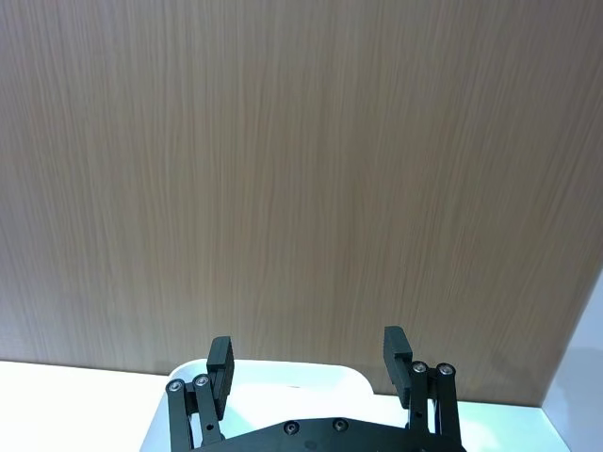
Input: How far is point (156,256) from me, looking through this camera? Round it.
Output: roughly 43 centimetres
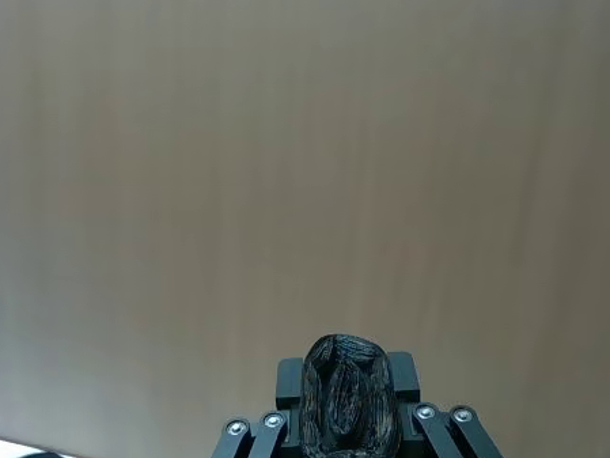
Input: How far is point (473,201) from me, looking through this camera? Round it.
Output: roughly 40 centimetres
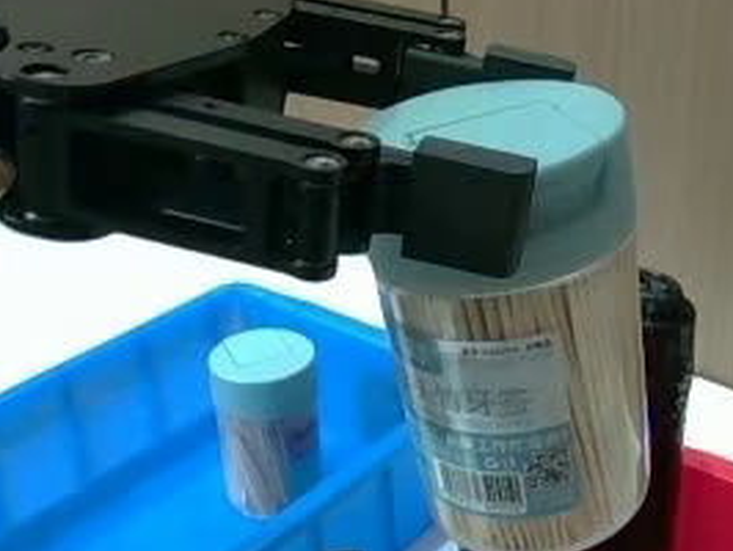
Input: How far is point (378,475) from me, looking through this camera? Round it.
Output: roughly 49 centimetres
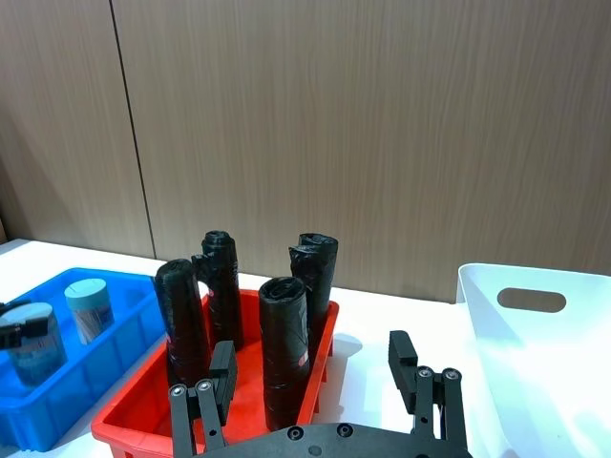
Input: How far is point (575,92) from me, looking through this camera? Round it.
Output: roughly 45 centimetres
